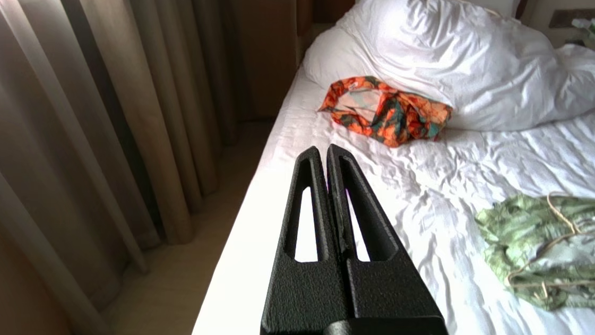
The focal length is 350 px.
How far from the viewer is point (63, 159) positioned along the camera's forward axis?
83.7 centimetres

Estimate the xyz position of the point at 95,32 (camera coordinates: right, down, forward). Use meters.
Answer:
(-0.534, -0.357, 0.891)

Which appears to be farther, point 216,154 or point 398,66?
point 216,154

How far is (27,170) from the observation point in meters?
0.718

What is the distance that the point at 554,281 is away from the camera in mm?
657

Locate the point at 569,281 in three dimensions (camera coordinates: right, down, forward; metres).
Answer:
(0.523, 0.219, 0.656)

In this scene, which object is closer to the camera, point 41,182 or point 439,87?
point 41,182

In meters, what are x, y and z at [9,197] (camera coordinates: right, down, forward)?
(-0.521, 0.055, 0.605)

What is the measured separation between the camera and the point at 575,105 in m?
1.138

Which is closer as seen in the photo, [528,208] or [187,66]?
[528,208]

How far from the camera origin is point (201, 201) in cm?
162.6

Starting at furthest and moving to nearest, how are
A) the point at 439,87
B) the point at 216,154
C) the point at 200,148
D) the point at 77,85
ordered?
the point at 216,154 → the point at 200,148 → the point at 439,87 → the point at 77,85

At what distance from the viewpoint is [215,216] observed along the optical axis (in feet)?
5.100

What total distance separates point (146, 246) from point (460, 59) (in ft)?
4.314

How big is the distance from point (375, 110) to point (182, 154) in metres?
0.778

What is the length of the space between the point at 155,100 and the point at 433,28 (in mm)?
929

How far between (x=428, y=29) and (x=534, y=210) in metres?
0.670

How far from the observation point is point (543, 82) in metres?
1.094

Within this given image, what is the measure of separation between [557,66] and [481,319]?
0.949 meters

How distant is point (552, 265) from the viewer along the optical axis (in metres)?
0.667

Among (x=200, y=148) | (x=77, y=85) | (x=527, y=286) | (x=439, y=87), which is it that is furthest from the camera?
(x=200, y=148)

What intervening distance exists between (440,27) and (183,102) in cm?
97.8

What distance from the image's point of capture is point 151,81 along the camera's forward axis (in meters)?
1.034
